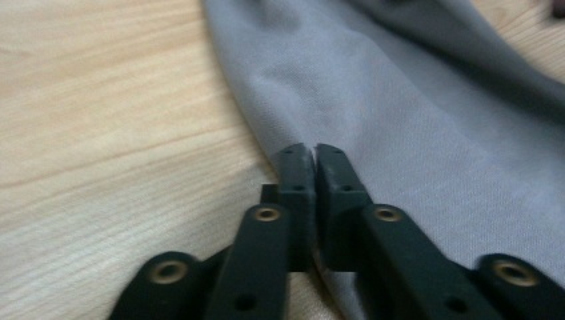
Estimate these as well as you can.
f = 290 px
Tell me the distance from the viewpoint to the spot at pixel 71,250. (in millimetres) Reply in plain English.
92 mm.
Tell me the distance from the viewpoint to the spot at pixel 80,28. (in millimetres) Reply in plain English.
138 mm.
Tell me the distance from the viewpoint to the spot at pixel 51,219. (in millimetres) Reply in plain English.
95 mm.
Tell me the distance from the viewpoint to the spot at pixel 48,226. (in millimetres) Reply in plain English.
94 mm.
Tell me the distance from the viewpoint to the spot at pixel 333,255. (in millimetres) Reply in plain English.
78 mm.
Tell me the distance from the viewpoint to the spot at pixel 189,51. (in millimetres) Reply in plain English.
143 mm.
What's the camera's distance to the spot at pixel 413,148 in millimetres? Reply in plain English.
It's roughly 115 mm from the lens.
